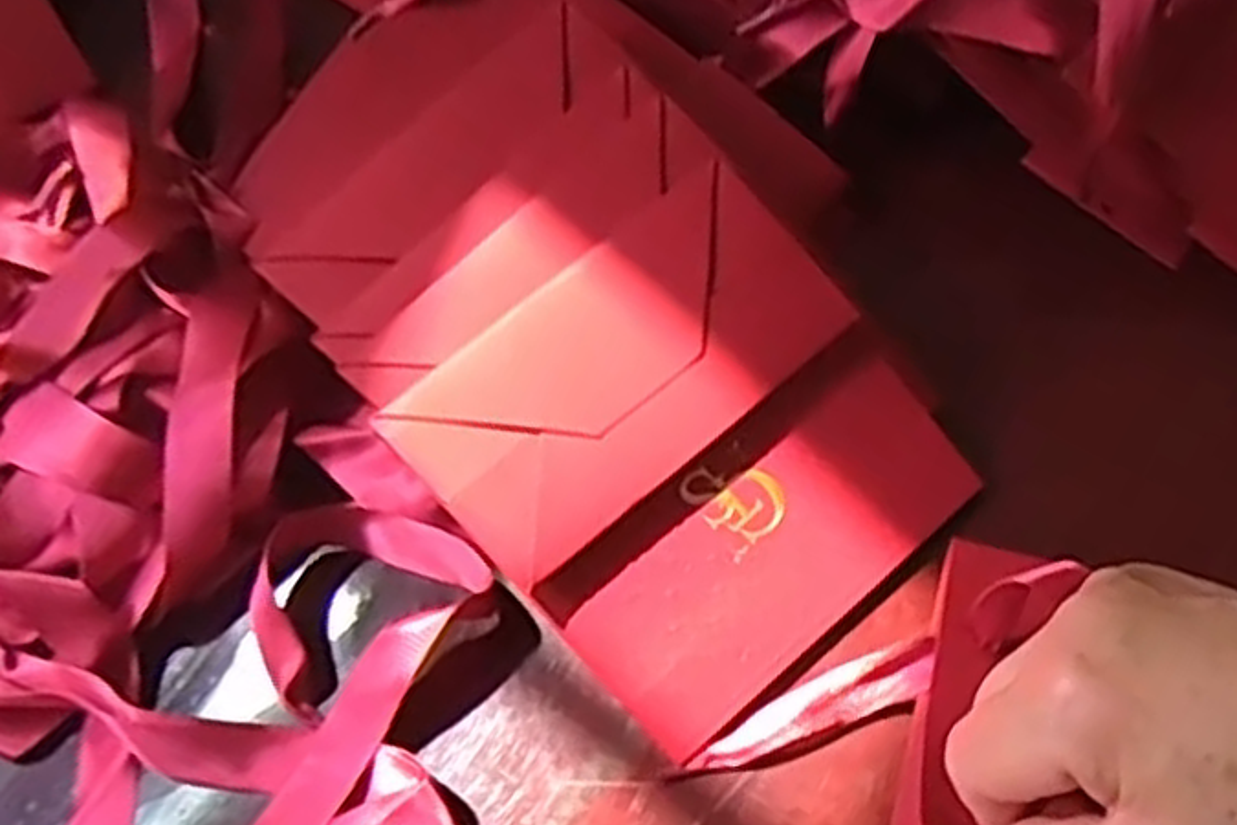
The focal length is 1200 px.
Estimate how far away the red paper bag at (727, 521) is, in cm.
37.9
